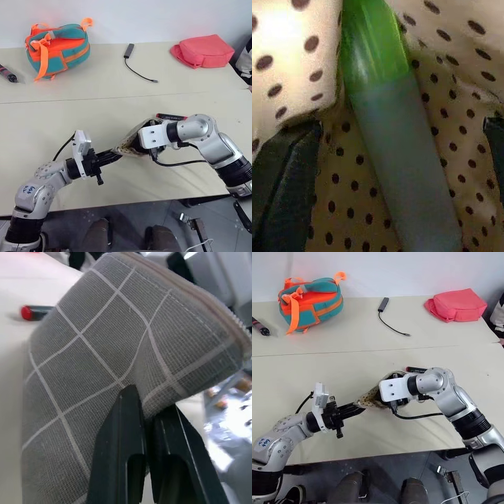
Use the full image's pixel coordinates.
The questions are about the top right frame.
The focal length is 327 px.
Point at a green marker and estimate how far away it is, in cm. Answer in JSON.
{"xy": [382, 129], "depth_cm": 10.9}
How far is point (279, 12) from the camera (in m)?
0.07
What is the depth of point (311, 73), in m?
0.08
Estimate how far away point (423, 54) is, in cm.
11.2
